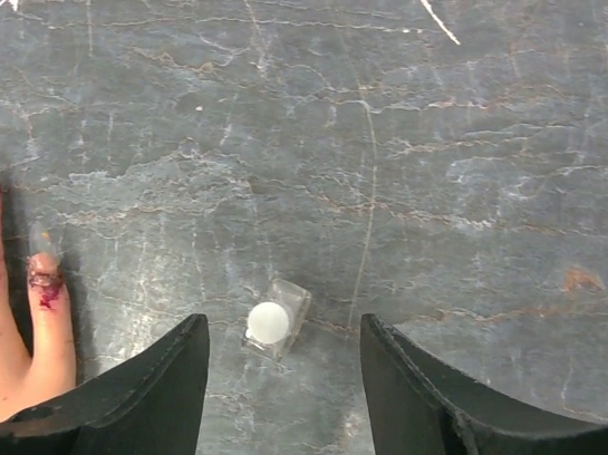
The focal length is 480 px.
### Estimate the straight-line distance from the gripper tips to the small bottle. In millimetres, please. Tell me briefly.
Something like 28 millimeters.

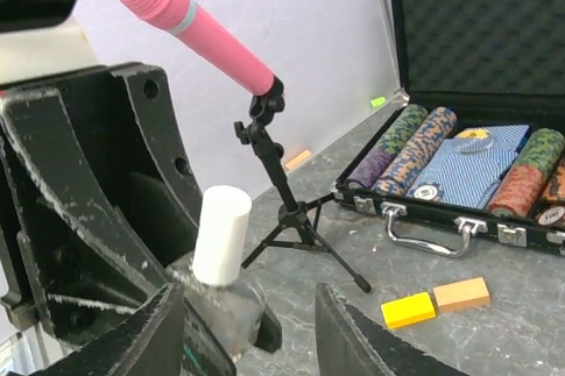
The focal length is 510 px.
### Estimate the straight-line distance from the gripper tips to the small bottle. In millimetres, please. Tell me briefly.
Something like 27 millimeters.

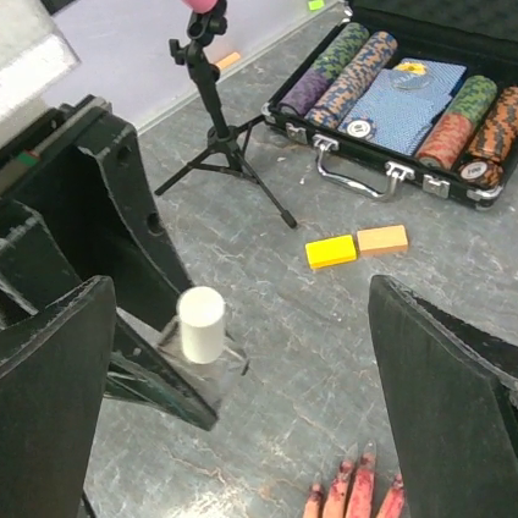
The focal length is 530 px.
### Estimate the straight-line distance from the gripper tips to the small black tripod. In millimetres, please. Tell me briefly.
Something like 409 millimeters.

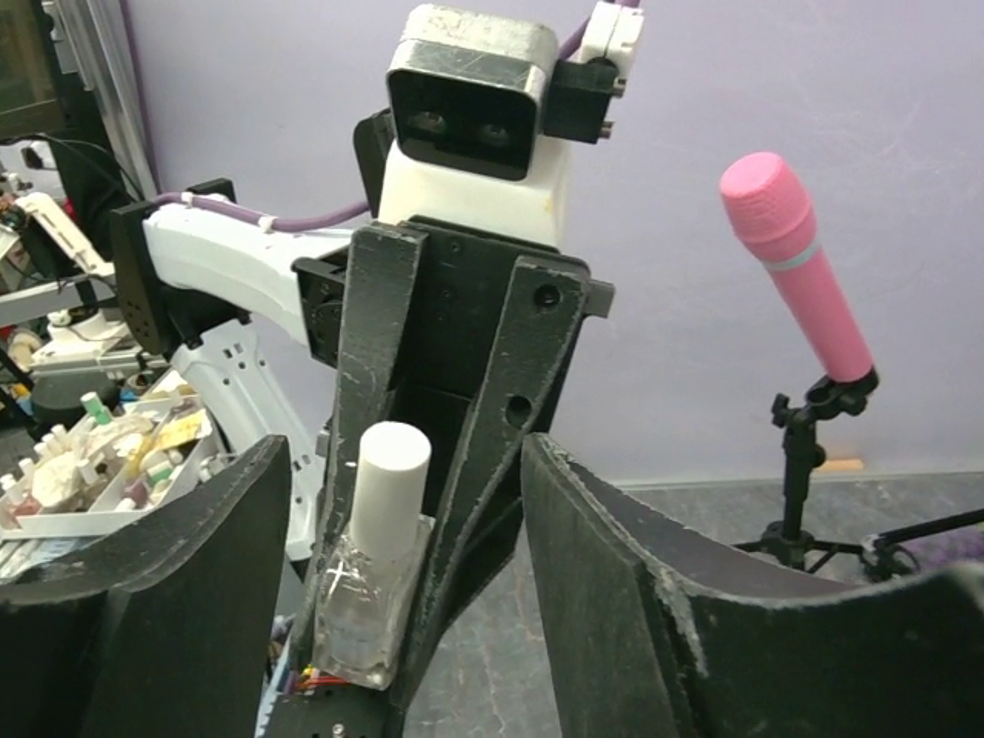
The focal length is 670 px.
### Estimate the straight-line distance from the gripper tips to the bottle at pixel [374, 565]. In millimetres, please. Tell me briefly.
Something like 32 millimeters.

